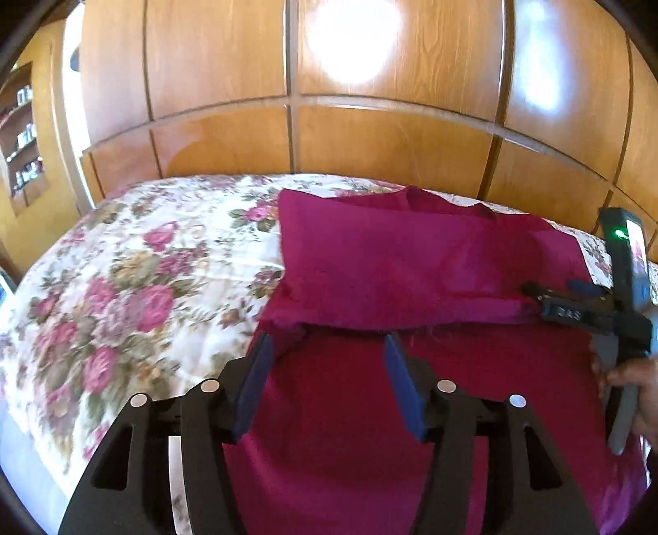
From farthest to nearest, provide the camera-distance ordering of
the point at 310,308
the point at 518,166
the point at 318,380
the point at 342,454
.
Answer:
the point at 518,166 > the point at 310,308 > the point at 318,380 > the point at 342,454

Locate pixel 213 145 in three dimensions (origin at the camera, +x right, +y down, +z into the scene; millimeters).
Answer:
(-251, -283, 461)

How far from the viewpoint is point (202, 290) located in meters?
0.22

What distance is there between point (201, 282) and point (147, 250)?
118 mm

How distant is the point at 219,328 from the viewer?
0.19m

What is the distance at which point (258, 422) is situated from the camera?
0.13 meters

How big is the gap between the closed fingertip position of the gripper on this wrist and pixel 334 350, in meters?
0.05

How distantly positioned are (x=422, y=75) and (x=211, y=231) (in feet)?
1.36

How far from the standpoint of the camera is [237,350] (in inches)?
6.99

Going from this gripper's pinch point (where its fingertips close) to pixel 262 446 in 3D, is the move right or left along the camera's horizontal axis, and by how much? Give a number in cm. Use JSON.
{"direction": "left", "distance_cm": 3.9}

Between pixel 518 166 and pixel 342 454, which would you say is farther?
pixel 518 166

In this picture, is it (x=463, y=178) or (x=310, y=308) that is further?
(x=463, y=178)

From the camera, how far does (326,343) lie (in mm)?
178

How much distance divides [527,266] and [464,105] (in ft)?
1.03

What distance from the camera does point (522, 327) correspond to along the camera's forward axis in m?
0.17

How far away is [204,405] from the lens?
0.208 ft

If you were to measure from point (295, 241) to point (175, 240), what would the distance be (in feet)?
0.57

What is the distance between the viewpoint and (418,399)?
0.07 meters

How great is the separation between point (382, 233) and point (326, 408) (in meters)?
0.15

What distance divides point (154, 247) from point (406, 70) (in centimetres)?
46.8

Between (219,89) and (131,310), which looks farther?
(219,89)

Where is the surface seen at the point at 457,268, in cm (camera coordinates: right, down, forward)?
(11.1, -0.6, 19.9)

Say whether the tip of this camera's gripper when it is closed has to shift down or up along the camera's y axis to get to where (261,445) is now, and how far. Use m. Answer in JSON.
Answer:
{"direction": "down", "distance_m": 0.064}

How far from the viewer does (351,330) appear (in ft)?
0.61

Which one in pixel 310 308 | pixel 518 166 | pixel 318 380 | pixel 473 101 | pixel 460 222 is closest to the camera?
pixel 318 380

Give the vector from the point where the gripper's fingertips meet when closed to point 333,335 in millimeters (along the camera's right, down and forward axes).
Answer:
(4, 9, 52)

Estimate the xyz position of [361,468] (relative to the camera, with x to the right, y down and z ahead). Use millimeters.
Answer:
(19, 109, 113)
